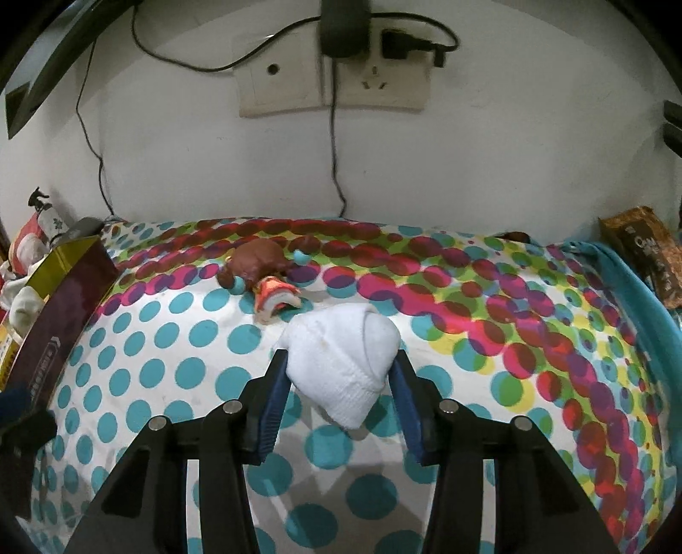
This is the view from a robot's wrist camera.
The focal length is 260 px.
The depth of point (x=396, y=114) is 183 millimetres.
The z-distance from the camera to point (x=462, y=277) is 196 millimetres.
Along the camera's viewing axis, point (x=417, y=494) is 94 millimetres out.
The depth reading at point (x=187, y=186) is 263 millimetres.
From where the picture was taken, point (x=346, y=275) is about 204 millimetres away.
